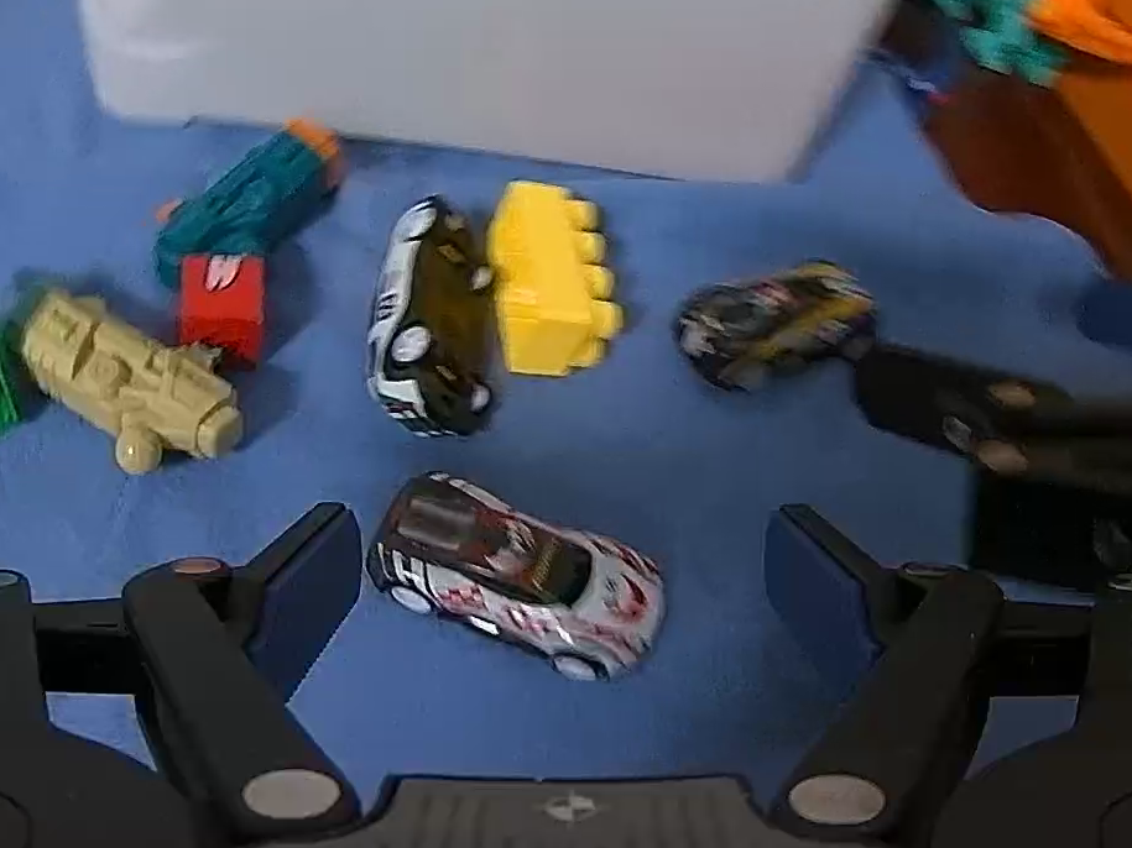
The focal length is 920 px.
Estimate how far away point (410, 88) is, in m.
0.271
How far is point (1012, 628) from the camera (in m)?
0.086
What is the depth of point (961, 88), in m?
0.416
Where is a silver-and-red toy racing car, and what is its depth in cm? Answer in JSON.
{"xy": [517, 571], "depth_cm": 18.4}
